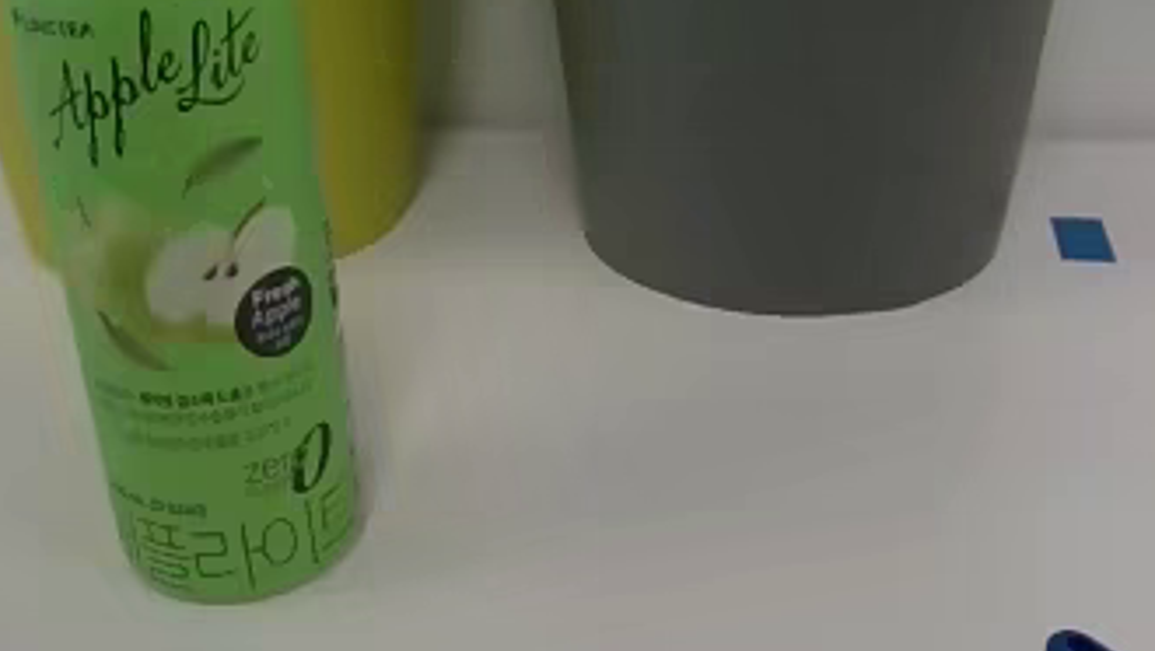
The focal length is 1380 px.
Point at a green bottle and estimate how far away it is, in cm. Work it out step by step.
Pixel: (155, 33)
Edges: (38, 167), (309, 132)
Size in the image = sqrt((309 - 38)^2 + (167 - 132)^2) = 273 px
Real size: about 5.8 cm
Depth = focal length * real size / size in the image = 1380 * 5.8 / 273 = 29.3 cm
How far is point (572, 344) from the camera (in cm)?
45.2
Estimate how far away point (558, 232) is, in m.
0.53
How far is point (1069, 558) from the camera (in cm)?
34.5
